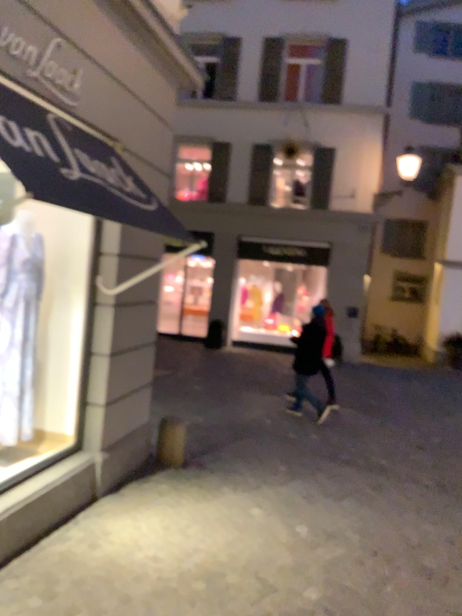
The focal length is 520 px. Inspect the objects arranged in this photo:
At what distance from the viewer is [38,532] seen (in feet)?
11.2

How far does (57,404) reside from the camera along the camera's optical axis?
423 centimetres

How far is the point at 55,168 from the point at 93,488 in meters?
2.71

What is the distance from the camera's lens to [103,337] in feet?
13.5

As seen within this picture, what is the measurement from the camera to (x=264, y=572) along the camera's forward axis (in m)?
3.32

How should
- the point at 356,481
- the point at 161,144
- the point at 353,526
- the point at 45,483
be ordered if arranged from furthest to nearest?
the point at 356,481, the point at 161,144, the point at 353,526, the point at 45,483

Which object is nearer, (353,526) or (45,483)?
(45,483)

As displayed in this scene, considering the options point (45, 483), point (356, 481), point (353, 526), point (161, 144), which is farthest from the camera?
point (356, 481)

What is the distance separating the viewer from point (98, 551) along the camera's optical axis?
3.32m

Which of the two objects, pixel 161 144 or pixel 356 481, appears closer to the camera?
pixel 161 144

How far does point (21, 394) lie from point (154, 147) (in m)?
2.23

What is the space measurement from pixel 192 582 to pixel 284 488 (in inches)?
68.4

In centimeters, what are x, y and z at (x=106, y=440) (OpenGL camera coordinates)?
(-104, -116, -434)

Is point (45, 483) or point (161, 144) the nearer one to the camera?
point (45, 483)

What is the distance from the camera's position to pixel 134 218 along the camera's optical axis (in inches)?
108

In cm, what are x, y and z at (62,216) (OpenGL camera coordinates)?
(-134, 68, -416)

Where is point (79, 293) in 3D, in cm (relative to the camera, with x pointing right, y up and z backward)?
(-122, 6, -419)

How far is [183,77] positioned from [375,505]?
4.09m

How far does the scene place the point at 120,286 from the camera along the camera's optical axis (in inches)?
168

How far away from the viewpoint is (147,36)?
418 centimetres

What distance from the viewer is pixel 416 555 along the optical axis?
378 centimetres

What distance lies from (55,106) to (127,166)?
79 cm

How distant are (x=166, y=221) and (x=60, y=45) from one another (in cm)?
123
